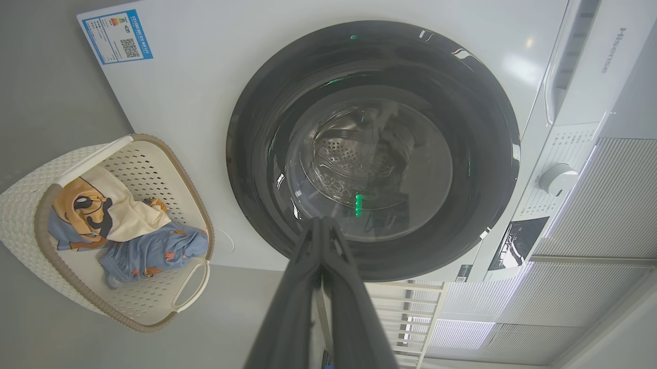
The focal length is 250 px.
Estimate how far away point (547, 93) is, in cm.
33.6
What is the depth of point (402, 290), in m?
1.745
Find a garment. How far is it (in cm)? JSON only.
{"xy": [158, 251], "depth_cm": 43.1}
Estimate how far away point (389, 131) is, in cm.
42.4
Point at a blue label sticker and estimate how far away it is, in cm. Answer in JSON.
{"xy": [115, 29], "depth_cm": 35.6}
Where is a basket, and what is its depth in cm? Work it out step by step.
Location: (137, 158)
Endpoints: (57, 158), (176, 315)
Size in pixels = √((176 − 57)² + (315 − 158)²) = 197 px
True size ≈ 29.1 cm
Depth = focal length × true size ÷ size in pixels = 250 × 29.1 ÷ 197 = 36.9 cm
